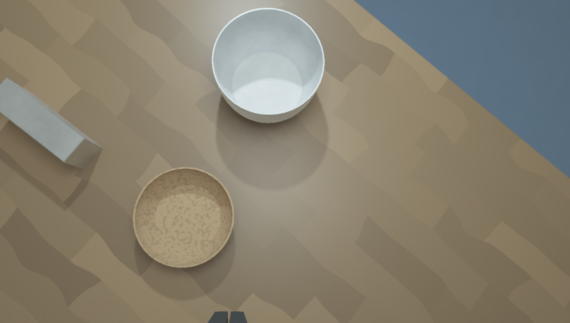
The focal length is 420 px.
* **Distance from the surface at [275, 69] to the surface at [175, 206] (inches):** 8.0
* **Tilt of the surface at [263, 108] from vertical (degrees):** 90
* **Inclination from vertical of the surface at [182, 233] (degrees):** 90
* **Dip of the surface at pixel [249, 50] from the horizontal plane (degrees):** 65
